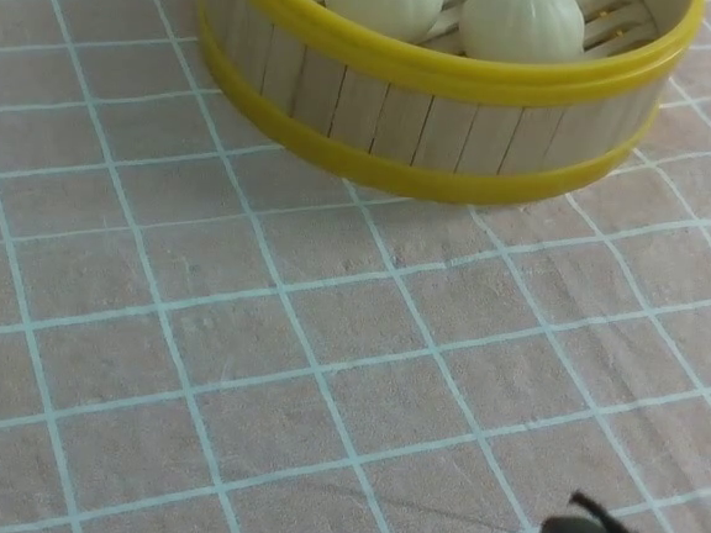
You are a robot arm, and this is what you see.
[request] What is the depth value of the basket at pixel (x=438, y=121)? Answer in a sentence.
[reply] The basket at pixel (x=438, y=121) has a depth from the camera of 46.0 cm.
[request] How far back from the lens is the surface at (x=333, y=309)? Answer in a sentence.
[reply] Measured from the camera, the surface at (x=333, y=309) is 43.7 cm away.
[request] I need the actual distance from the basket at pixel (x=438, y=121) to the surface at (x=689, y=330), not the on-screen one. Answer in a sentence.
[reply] The straight-line distance between the basket at pixel (x=438, y=121) and the surface at (x=689, y=330) is 13.5 cm.
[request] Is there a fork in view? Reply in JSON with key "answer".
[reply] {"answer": "no"}
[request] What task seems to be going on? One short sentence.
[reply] The gripper seems to be handling food in a steamer, perhaps placing or picking up buns.
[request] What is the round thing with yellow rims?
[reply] A steamer basket
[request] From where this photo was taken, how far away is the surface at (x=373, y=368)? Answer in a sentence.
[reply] The photo places the surface at (x=373, y=368) at a depth of 42.0 cm.
